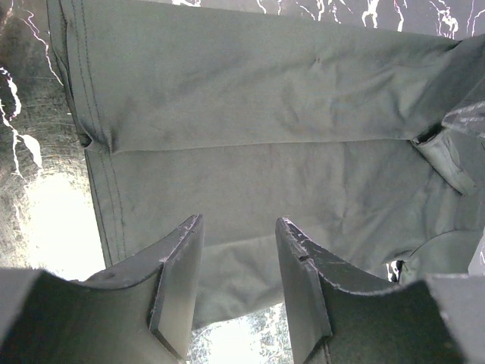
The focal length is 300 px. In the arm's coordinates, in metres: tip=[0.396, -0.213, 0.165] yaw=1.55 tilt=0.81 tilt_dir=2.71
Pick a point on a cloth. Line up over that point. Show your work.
Cloth: at (241, 119)
Where the gripper would land: (180, 183)
Gap right in the picture: about 0.061 m
Gap up in the picture: about 0.063 m
Picture right, in the arm's axes = (cos(yaw), sin(yaw)) = (cos(1.55), sin(1.55)) = (0.021, 1.000)
Picture up, in the arm's axes = (-sin(yaw), cos(yaw)) = (-1.000, 0.021)
Move = gap right * picture right + gap up * picture up = 0.061 * (0.021, 1.000) + 0.063 * (-1.000, 0.021) = (-0.062, 0.062) m
Target = tip + move = (0.396, -0.213) + (-0.062, 0.062) = (0.334, -0.151) m
Length of the move = sqrt((-0.062)^2 + 0.062^2) = 0.088 m
Lined up before the move (within 0.02 m)? 0.088 >= 0.02, so no
